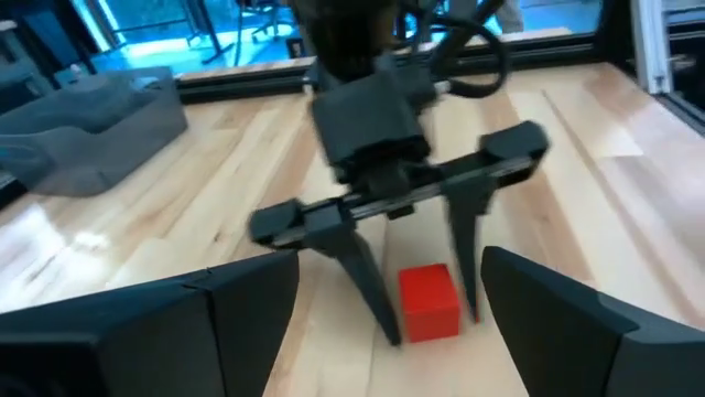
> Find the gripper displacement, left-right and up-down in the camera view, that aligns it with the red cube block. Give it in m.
Right by 0.031 m; down by 0.062 m.
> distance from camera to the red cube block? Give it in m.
0.200 m.
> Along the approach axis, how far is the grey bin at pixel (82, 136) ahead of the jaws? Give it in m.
0.273 m.
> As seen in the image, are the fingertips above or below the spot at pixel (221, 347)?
Above.
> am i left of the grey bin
No.
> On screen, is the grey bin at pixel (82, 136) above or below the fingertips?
Above.
